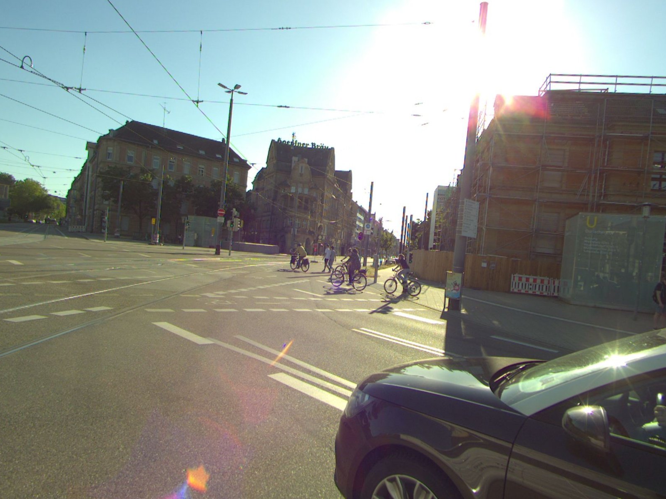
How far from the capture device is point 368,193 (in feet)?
116

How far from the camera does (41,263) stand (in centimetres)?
1480

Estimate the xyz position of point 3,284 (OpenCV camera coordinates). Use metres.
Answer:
(-7.24, 0.75, 9.21)

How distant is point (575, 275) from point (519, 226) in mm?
9277

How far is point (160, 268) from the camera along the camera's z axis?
17605 millimetres

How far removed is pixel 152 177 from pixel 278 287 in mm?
58395

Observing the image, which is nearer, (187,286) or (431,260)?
(187,286)

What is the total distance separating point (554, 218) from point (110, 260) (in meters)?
26.2

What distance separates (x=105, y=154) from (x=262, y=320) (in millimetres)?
72854

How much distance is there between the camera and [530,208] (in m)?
27.3

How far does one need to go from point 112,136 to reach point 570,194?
69.3 metres

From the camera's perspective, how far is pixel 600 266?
60.2 ft

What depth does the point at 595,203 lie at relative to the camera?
81.4 ft

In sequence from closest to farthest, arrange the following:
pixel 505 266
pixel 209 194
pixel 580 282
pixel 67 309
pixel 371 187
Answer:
pixel 67 309, pixel 580 282, pixel 505 266, pixel 371 187, pixel 209 194

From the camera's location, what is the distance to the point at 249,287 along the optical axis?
45.5ft

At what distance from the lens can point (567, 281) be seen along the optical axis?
775 inches

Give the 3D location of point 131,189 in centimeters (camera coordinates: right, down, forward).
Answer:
(-2884, -821, 5999)

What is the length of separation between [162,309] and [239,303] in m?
2.20

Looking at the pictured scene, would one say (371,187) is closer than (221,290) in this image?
No

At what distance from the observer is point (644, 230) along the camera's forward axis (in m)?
14.9

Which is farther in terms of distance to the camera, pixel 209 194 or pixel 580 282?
pixel 209 194

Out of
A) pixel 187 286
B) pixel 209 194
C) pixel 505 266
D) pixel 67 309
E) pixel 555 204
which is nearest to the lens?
pixel 67 309

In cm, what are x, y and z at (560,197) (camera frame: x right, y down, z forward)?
(1507, -330, 2689)
